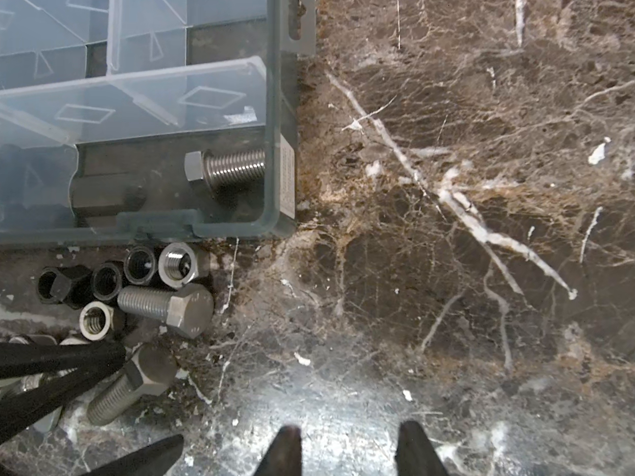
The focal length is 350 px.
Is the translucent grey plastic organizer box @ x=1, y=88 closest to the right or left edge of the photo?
left
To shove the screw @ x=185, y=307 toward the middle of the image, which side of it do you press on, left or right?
left
